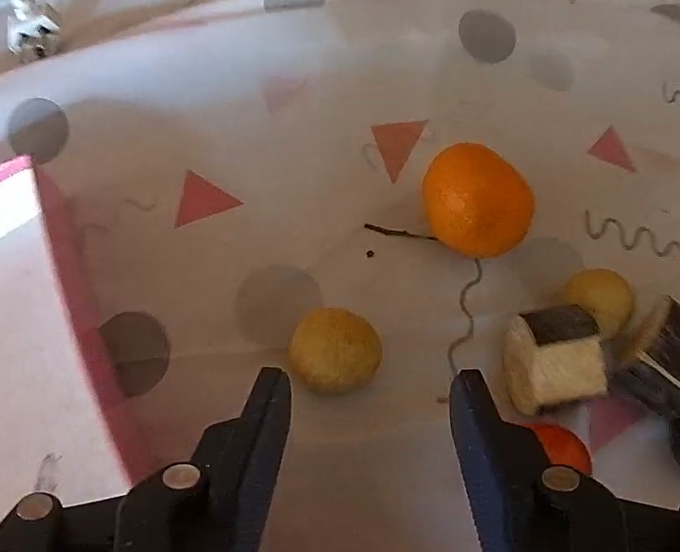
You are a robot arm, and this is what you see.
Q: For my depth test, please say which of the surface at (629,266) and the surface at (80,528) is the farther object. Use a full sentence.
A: Of the surface at (629,266) and the surface at (80,528), the one farther from the camera is the surface at (629,266).
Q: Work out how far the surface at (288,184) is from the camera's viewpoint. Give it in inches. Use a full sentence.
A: In camera coordinates, the surface at (288,184) has a depth of 7.5 inches.
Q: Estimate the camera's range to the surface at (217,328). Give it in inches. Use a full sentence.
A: In camera coordinates, the surface at (217,328) has a depth of 6.5 inches.
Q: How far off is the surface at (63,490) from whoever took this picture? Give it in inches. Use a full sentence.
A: The surface at (63,490) is at a depth of 5.3 inches.
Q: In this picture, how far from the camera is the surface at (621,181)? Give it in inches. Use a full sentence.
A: The surface at (621,181) is at a depth of 7.7 inches.
